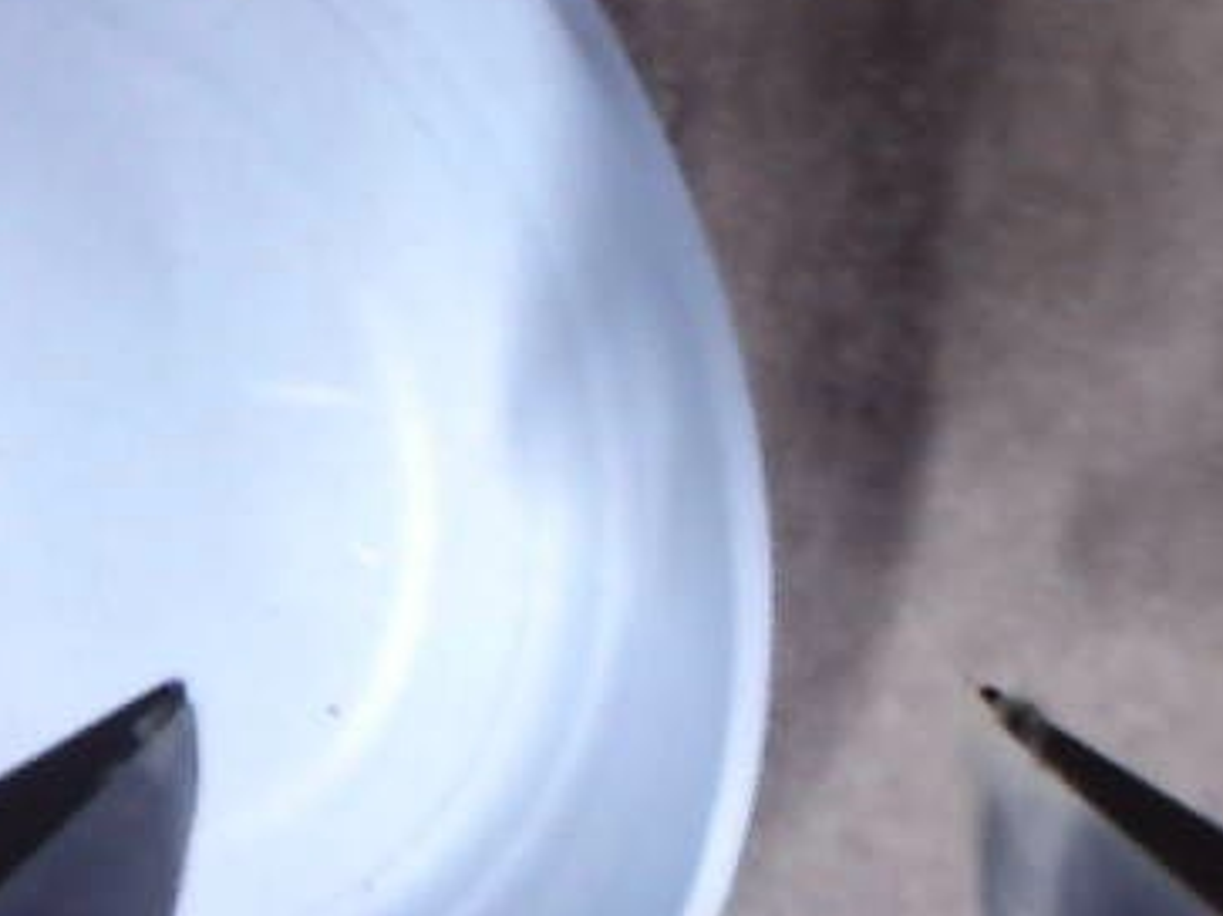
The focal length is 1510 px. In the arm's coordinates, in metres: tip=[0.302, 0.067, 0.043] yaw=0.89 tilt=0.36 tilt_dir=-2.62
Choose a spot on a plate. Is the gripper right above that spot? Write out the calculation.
Plate: pixel (109, 247)
Where the gripper would land: (694, 607)
Offset right in the image ≈ -0.071 m
Offset up in the image ≈ 0.035 m
Image right, in the arm's axes = (cos(yaw), sin(yaw)) = (cos(0.89), sin(0.89)) = (0.629, 0.777)
Image up, in the arm's axes = (-sin(yaw), cos(yaw)) = (-0.777, 0.629)
Move = offset right × image right + offset up × image up = -0.071 × (0.629, 0.777) + 0.035 × (-0.777, 0.629) = (-0.072, -0.033) m
New position = tip + move = (0.302, 0.067) + (-0.072, -0.033) = (0.230, 0.034) m
Length of the move = √((-0.072)² + (-0.033)²) = 0.079 m
Lined up (within 0.02 m)? 0.079 ≥ 0.02, so no
